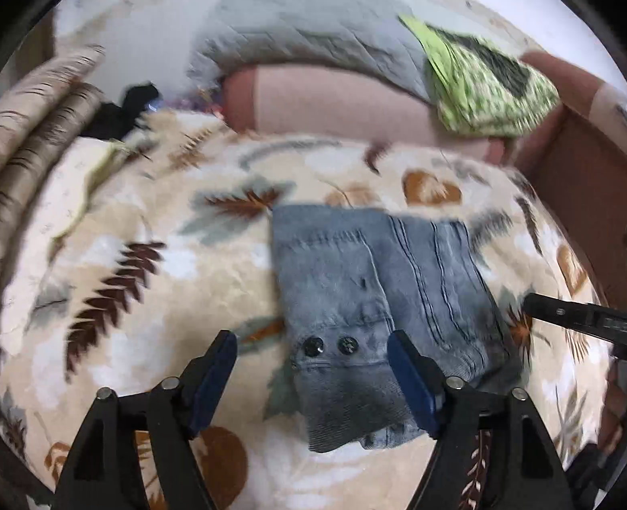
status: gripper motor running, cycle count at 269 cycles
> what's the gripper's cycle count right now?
the cycle count is at 269 cycles.
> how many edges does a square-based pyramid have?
eight edges
> What's the distance to point (305, 460) from the camera position (inches)? Just the number.
5.2
> Between point (233, 293) and point (227, 364), which is further from where the shot was taken?
point (233, 293)
> Is the folded denim pants near (375, 298) more in the foreground than the leaf-patterned blanket near (150, 274)?
Yes
> Between the leaf-patterned blanket near (150, 274) and the folded denim pants near (375, 298), how far is it (inches)? Just the number.
8.9
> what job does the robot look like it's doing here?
it seems to be folding or handling a piece of clothing laid out on a soft surface.
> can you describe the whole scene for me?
a folded grey-blue denim garment lies on a cream cover printed with brown and green leaves. behind it are a grey quilted cloth, a pinkish cushioned piece and a green patterned cloth, with a patterned rolled-up or cushion-like item on the left. black gripper parts with blue pads reach in from the bottom, and another dark gripper part shows on the right.
